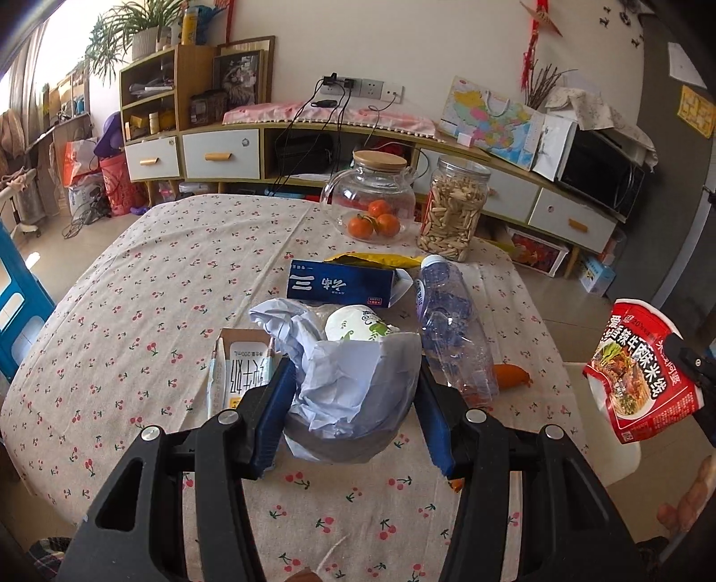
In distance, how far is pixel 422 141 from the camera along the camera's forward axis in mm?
789

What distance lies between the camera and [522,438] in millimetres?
63

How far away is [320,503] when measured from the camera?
0.534 feet

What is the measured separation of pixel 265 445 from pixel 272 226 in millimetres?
407

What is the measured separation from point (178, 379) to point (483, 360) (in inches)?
11.06

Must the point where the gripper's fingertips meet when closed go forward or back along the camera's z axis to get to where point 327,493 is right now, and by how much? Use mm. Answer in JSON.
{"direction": "forward", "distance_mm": 39}

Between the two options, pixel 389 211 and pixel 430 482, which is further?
pixel 389 211

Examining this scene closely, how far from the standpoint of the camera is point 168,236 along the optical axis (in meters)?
0.39

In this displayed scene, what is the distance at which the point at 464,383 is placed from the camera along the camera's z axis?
0.20 m

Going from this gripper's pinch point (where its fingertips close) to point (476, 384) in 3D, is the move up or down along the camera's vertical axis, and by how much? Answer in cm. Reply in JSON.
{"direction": "down", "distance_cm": 3.5}

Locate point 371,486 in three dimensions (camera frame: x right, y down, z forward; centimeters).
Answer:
(1.5, 14.8, 17.7)

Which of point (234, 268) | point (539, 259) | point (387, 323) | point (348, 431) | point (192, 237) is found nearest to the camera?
point (348, 431)

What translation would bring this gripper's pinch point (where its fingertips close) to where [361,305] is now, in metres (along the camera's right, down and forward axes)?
(0.008, -0.026, 0.121)

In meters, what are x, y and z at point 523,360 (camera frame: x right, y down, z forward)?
(0.208, 0.078, 0.284)

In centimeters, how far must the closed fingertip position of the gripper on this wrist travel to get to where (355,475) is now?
11.9

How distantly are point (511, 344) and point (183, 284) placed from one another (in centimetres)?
43.0

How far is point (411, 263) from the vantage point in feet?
1.10

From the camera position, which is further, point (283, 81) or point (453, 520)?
point (283, 81)

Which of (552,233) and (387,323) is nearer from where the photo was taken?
(387,323)

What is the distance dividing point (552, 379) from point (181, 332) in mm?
443

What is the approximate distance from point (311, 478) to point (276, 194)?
1.00 metres

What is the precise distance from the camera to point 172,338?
252 mm

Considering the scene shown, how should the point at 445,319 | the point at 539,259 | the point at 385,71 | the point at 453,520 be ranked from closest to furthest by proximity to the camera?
the point at 453,520
the point at 445,319
the point at 385,71
the point at 539,259

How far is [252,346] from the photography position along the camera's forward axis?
227 mm

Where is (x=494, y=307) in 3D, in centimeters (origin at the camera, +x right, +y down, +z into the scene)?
(19.7, 1.5, 34.8)

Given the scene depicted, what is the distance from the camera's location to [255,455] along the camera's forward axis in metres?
0.06

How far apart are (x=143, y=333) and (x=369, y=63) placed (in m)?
1.19
